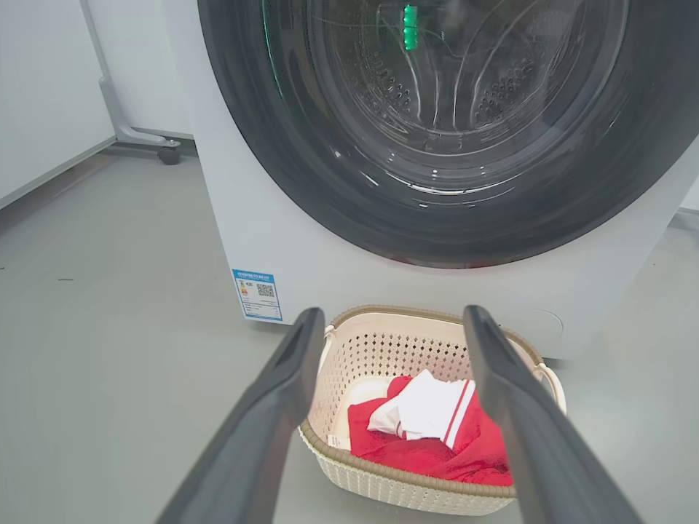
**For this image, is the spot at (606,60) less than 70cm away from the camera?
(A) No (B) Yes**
B

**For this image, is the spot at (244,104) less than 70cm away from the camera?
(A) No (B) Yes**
B

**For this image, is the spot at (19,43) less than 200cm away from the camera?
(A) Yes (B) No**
A

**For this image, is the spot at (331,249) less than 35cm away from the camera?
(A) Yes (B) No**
B

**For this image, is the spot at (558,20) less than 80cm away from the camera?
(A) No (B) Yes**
B

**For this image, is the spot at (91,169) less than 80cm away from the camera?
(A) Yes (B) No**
B

